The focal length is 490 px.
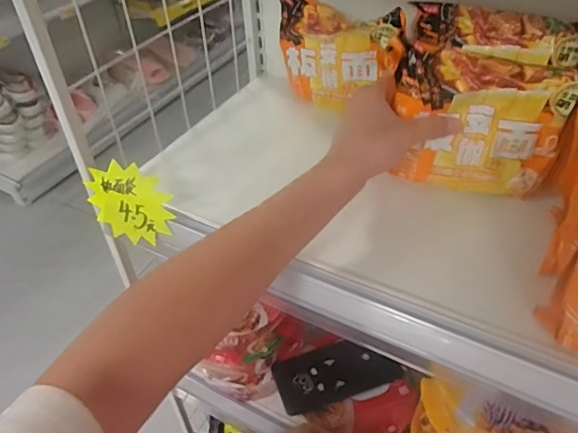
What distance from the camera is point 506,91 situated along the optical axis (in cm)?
41.8

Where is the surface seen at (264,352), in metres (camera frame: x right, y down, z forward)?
(-0.030, 0.172, 0.626)

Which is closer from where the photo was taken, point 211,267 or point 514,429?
point 211,267

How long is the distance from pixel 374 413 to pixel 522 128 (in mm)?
388

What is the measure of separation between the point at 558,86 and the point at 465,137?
0.269 feet

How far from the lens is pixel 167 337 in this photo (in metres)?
0.317

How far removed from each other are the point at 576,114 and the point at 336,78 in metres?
0.260

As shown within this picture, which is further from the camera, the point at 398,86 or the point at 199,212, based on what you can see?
the point at 199,212

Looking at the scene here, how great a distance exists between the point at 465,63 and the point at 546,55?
0.119 m

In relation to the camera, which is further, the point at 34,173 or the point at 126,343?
the point at 34,173

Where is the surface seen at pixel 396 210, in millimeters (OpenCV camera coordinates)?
(104, -6, 475)

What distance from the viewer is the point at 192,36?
2.391 metres

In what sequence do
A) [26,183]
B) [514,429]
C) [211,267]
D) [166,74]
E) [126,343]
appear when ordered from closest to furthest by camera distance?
[126,343] → [211,267] → [514,429] → [26,183] → [166,74]

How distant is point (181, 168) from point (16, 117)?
1.521 m

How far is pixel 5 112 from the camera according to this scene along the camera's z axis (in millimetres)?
1724

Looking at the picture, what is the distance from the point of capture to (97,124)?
186.5cm

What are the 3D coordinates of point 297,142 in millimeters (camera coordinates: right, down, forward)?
(10, -88, 584)

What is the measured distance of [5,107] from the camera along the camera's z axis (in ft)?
5.610

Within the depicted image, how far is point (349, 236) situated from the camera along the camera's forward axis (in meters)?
0.448

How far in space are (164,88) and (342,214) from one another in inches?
81.69

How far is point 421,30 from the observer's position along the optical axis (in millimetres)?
544

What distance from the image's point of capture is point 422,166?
454 millimetres

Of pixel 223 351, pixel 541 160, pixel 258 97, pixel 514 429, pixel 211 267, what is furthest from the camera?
pixel 258 97
